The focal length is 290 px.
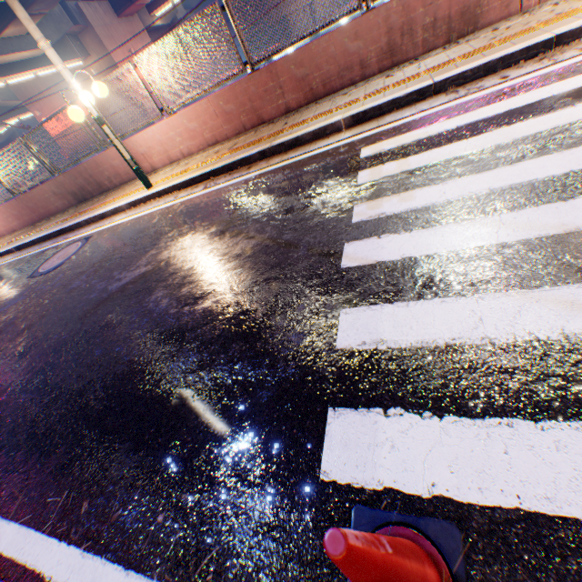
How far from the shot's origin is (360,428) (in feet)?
4.78

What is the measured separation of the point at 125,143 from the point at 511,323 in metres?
9.75

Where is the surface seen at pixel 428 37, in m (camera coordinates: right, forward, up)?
(2.52, 5.32, 4.63)

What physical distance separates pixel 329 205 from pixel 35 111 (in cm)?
3948

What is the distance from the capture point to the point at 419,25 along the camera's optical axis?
522cm

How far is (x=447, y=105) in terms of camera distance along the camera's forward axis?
13.0 feet

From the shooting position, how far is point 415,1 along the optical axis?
5031 millimetres

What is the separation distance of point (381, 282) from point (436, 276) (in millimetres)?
362

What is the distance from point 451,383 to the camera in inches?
56.7

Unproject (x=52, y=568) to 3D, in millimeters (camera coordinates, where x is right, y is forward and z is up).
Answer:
(-1292, 1575, -1504)

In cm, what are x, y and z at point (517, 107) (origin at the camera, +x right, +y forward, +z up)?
(246, 315, 198)

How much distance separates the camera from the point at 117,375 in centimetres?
259

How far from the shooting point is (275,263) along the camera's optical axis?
2.87 metres

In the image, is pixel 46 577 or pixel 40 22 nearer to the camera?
pixel 46 577

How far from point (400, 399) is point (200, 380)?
139cm

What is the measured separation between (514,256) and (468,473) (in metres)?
1.33

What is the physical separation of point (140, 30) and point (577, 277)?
3776 centimetres

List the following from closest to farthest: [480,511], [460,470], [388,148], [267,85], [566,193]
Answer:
[480,511]
[460,470]
[566,193]
[388,148]
[267,85]

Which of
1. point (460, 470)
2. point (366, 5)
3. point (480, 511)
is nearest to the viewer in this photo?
point (480, 511)

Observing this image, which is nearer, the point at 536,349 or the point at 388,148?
the point at 536,349

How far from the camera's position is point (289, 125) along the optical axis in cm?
604

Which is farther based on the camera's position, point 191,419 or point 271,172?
point 271,172

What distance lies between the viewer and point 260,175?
507 cm
